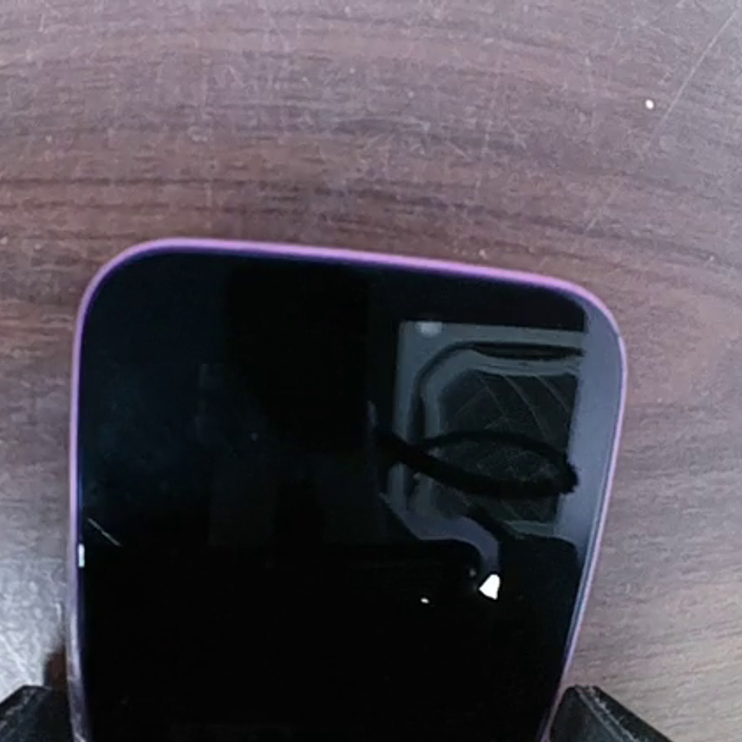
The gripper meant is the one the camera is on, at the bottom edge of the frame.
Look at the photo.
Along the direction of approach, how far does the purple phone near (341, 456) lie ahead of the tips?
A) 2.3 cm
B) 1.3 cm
B
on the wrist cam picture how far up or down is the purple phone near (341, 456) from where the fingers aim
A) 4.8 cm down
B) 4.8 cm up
B
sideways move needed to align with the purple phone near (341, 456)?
0.4 cm right
